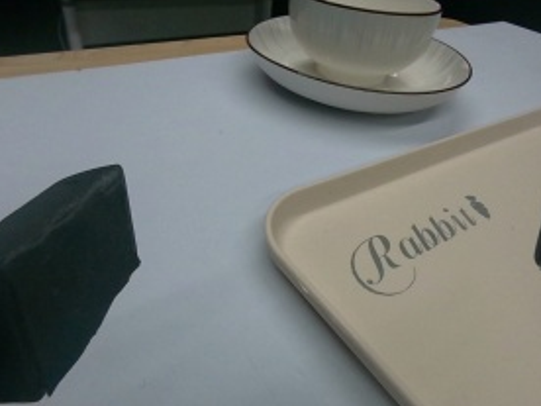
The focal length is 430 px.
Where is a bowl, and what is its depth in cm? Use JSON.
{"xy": [365, 22], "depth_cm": 27.7}
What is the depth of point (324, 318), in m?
0.156
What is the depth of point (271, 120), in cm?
29.1
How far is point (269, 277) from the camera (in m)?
0.176
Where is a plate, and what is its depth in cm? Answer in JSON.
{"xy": [396, 97], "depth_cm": 27.8}
